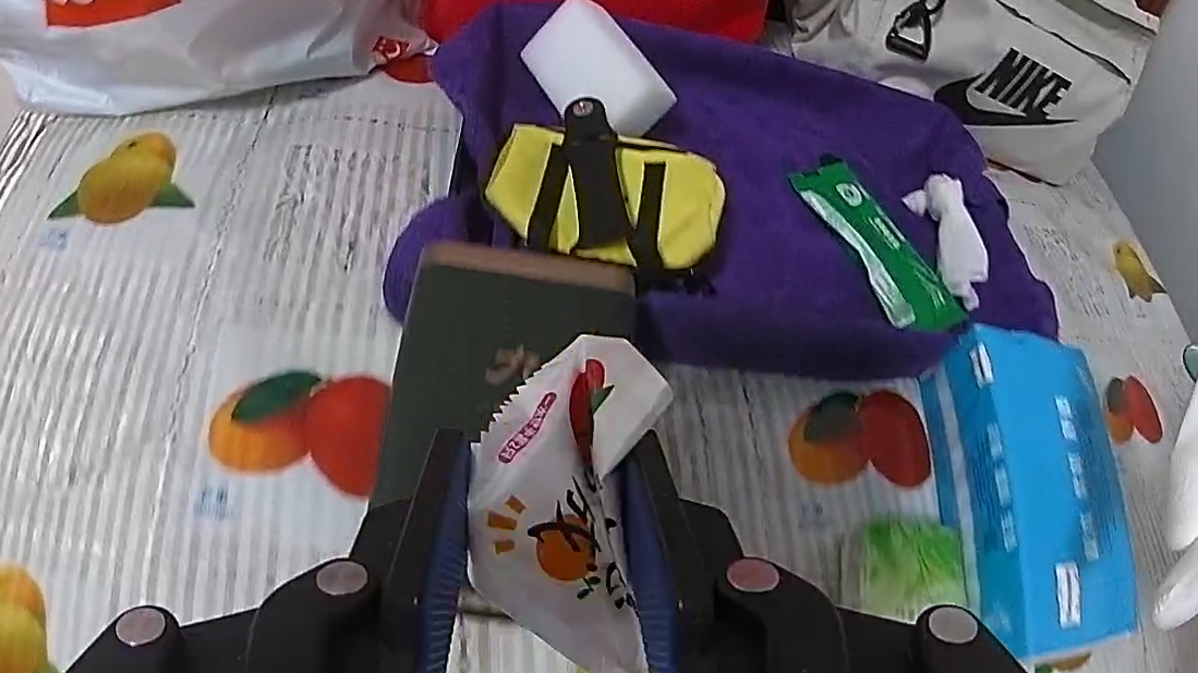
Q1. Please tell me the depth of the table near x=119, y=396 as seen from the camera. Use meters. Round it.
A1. 0.24 meters

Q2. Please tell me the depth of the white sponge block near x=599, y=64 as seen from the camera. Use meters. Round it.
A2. 0.34 meters

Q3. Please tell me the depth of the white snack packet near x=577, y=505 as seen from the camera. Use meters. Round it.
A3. 0.11 meters

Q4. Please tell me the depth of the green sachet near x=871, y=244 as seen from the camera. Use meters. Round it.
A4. 0.35 meters

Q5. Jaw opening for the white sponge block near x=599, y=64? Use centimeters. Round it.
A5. 6 centimeters

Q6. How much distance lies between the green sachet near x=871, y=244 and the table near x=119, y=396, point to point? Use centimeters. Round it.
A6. 39 centimeters

